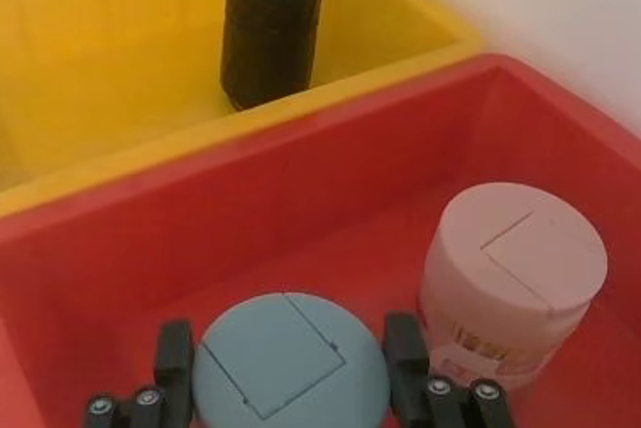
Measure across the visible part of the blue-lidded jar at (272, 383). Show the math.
Real size ≈ 4.7 cm
Opposite edges: (193, 383), (388, 383)
Size in the image = 388 − 193 = 195 px
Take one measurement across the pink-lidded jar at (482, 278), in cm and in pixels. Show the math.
Real size ≈ 4.5 cm
Opposite edges: (427, 258), (584, 315)
Size in the image = √((584 − 427)² + (315 − 258)²) = 167 px
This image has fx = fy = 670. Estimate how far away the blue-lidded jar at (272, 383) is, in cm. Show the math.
Distance = focal length × real size / size in the image = 670 × 4.7 / 195 = 16.1 cm
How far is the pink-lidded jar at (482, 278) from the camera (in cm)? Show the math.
Distance = focal length × real size / size in the image = 670 × 4.5 / 167 = 18.1 cm
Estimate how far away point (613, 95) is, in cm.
27.2
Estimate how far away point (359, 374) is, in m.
0.16
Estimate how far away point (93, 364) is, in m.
0.24
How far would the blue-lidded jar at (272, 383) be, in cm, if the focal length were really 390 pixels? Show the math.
Distance = focal length × real size / size in the image = 390 × 4.7 / 195 = 9.4 cm
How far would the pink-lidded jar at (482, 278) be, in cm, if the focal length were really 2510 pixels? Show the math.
Distance = focal length × real size / size in the image = 2510 × 4.5 / 167 = 67.6 cm
